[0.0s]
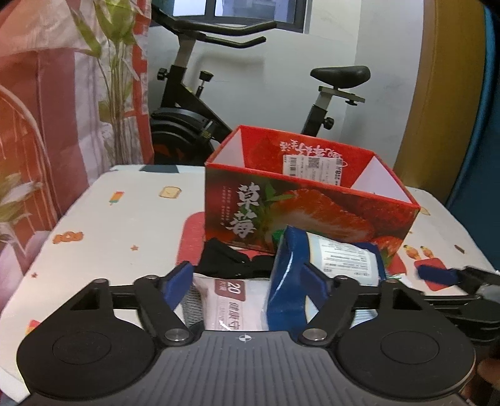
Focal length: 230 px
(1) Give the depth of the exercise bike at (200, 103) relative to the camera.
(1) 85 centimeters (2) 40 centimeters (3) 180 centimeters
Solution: 1
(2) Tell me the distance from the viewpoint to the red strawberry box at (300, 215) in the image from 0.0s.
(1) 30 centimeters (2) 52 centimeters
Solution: 1
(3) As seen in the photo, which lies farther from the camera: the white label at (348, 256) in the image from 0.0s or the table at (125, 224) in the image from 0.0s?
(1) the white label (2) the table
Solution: 2
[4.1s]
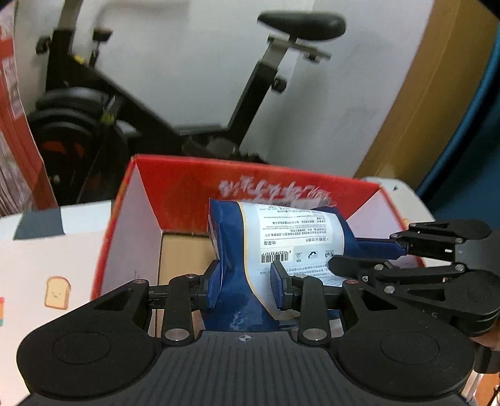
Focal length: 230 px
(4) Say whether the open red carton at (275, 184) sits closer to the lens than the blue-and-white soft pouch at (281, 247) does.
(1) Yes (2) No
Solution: 2
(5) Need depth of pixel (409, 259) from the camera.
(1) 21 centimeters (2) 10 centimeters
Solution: 1
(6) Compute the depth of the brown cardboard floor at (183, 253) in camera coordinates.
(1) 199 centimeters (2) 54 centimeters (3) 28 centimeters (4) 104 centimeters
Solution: 3
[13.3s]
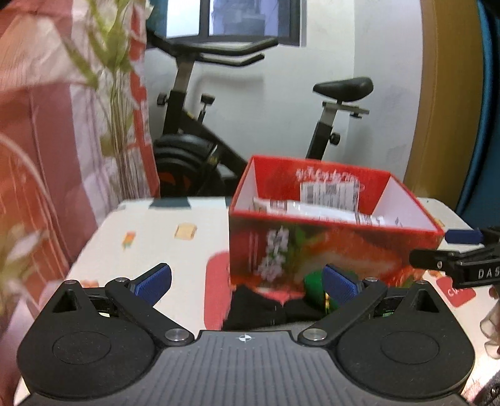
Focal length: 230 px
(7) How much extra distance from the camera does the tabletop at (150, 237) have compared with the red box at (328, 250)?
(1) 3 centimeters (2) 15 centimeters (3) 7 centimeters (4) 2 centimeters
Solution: 2
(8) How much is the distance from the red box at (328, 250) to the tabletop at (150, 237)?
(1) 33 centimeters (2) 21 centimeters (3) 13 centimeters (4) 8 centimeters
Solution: 1
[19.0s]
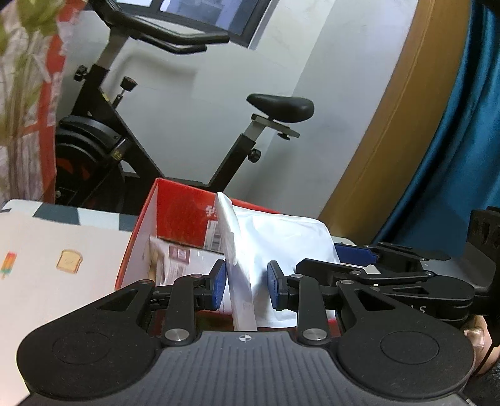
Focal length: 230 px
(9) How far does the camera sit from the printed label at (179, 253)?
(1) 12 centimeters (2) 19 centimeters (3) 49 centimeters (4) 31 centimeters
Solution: 4
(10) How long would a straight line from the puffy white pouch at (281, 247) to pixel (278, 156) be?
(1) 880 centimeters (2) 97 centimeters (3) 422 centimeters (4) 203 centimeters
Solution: 2
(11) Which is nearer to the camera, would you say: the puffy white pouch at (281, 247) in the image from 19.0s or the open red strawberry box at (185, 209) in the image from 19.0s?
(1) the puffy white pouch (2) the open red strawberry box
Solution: 1
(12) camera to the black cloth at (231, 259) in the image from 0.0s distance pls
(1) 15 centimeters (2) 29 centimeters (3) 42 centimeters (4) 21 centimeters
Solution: 2
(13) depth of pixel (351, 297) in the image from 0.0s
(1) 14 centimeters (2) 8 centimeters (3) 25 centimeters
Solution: 2
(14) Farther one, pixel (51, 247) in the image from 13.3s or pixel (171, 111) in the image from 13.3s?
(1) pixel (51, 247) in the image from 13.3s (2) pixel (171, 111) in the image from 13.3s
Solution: 2
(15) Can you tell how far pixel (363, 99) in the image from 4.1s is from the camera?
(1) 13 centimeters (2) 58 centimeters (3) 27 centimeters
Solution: 2
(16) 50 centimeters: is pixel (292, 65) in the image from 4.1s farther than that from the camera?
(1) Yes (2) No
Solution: 1
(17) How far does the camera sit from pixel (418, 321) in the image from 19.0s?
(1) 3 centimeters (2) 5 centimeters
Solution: 2
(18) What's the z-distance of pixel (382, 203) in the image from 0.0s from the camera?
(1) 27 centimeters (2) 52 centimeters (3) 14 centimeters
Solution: 1
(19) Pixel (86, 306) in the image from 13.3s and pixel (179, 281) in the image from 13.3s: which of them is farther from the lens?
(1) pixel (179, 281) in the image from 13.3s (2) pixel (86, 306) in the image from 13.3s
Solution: 1
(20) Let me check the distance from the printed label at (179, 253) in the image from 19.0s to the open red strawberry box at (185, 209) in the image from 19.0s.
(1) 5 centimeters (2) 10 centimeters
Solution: 2
